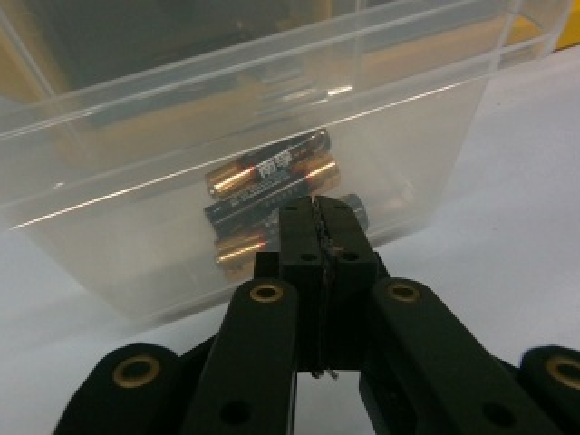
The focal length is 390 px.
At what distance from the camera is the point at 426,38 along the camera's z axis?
2.91 inches

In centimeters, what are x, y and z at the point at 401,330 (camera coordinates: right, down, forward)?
(1.7, 1.7, 6.1)

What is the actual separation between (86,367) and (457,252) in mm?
143

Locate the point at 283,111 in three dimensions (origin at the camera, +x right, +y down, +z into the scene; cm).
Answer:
(-0.1, -2.0, 7.5)

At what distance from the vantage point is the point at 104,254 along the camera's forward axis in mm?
96

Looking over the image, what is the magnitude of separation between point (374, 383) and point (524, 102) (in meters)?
0.196

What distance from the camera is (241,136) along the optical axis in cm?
7.7

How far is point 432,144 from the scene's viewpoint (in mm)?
118

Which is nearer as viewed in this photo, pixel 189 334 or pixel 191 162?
pixel 191 162

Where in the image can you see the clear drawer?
[165, 147]

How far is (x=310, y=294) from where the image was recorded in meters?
0.077

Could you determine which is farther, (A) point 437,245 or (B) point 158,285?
(A) point 437,245

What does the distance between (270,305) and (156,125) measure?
37 mm

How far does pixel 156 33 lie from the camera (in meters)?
0.165

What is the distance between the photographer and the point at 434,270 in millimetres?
150

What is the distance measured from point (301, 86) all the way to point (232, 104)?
0.043ft

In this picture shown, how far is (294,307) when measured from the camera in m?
0.068

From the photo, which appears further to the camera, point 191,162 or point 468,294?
point 468,294
